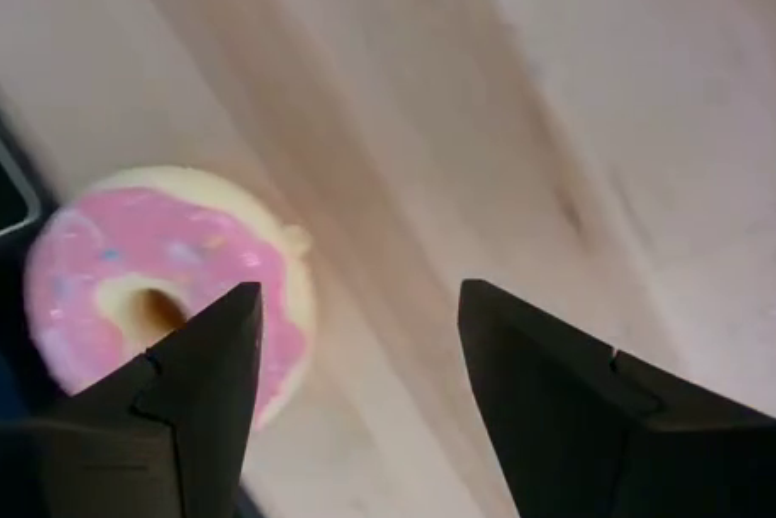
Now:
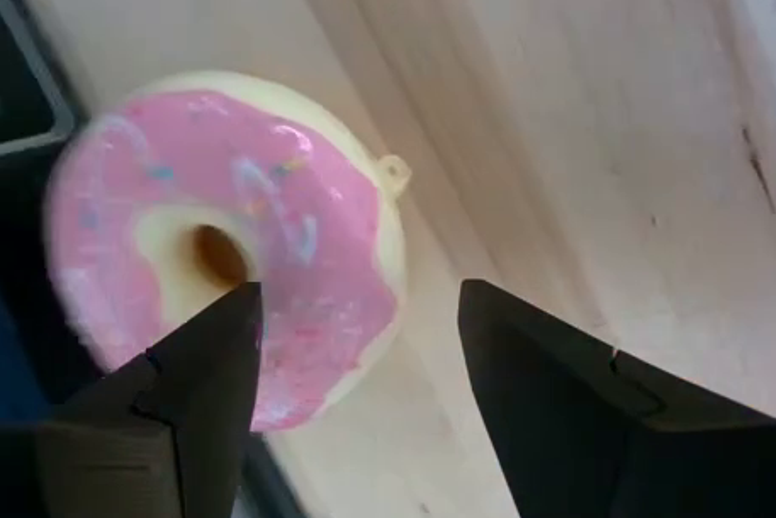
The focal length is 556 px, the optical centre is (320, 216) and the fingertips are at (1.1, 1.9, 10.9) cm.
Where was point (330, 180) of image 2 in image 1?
[244, 251]
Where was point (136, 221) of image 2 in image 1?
[96, 290]
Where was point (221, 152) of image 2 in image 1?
[157, 234]
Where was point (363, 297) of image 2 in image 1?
[277, 341]
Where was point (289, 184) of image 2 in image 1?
[212, 256]
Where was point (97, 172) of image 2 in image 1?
[62, 255]
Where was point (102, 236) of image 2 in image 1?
[70, 303]
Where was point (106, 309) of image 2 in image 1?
[78, 359]
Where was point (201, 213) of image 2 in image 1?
[146, 280]
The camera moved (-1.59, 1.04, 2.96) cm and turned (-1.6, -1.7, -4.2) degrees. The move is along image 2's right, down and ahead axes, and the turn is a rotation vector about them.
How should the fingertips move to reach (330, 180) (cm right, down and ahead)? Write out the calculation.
Same point in image 1: (244, 251)
Lens distortion: small
With the camera's turn undone = (244, 251) rotated by (1.6, 1.7, 4.2) degrees = (259, 230)
Disparity in x = 259 - 330 = -71 px
Pixels from centre = 259 - 320 = -61 px
Depth = (focal length * move right - pixels from centre * move ahead) / disparity = (556 * (-1.59) - (-61) * 2.96) / (-71) = (-884.04 - (-180.56)) / (-71) = -703.48 / (-71) = 9.9 cm
Right of the camera = (x - centre x) * depth / focal length = (330 - 320) * 9.9 / 556 = 0.2 cm
Down from the camera = (y - centre y) * depth / focal length = (180 - 216) * 9.9 / 556 = -0.6 cm
Offset = (right, down, depth) - fingertips = (0.2, -0.6, 9.9) - (1.1, 1.9, 10.9) = (-0.9, -2.5, -1.0) cm
Between the fingers? no
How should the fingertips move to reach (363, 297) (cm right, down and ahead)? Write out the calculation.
Same point in image 1: (277, 341)
Lens distortion: small
With the camera's turn undone = (277, 341) rotated by (1.6, 1.7, 4.2) degrees = (285, 322)
Disparity in x = 285 - 363 = -78 px
Pixels from centre = 285 - 320 = -35 px
Depth = (focal length * move right - pixels from centre * move ahead) / disparity = (556 * (-1.59) - (-35) * 2.96) / (-78) = (-884.04 - (-103.6)) / (-78) = -780.44 / (-78) = 10.0 cm
Right of the camera = (x - centre x) * depth / focal length = (363 - 320) * 10.0 / 556 = 0.8 cm
Down from the camera = (y - centre y) * depth / focal length = (297 - 216) * 10.0 / 556 = 1.5 cm
Offset = (right, down, depth) - fingertips = (0.8, 1.5, 10.0) - (1.1, 1.9, 10.9) = (-0.3, -0.4, -0.9) cm
Between the fingers? yes
